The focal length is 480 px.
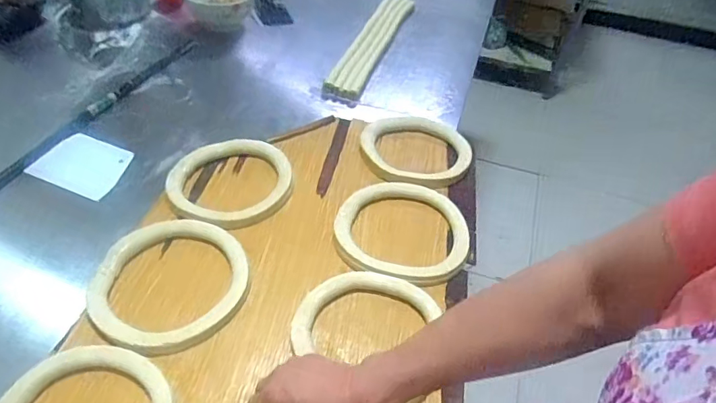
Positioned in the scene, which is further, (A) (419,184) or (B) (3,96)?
(B) (3,96)

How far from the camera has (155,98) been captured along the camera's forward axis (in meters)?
0.873

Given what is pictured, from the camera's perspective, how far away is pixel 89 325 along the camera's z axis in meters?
0.548

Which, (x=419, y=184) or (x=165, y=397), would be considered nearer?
(x=165, y=397)

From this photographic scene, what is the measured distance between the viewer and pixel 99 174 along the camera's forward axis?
0.723m

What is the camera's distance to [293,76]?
1.146 m

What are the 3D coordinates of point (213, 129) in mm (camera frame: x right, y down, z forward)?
(-250, -125, 832)

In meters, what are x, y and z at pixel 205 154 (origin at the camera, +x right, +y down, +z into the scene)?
(-0.235, -0.072, 0.741)

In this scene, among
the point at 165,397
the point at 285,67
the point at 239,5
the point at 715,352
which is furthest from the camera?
the point at 285,67

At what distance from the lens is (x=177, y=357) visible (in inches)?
20.73

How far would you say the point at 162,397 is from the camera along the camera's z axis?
505mm

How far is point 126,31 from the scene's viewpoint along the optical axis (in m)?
1.016

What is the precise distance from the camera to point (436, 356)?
389 millimetres

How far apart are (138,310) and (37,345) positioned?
20.2 centimetres

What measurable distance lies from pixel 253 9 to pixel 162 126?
41.6 cm

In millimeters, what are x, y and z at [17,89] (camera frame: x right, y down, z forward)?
(-606, -199, 857)

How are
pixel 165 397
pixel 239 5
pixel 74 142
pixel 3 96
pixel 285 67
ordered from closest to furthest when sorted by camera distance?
pixel 165 397 → pixel 74 142 → pixel 3 96 → pixel 239 5 → pixel 285 67

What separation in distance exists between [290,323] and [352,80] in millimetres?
658

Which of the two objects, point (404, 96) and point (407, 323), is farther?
point (404, 96)

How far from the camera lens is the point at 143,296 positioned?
0.586m

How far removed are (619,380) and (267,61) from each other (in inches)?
38.48

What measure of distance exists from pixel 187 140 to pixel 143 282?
30.1cm

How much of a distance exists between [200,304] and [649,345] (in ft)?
1.587
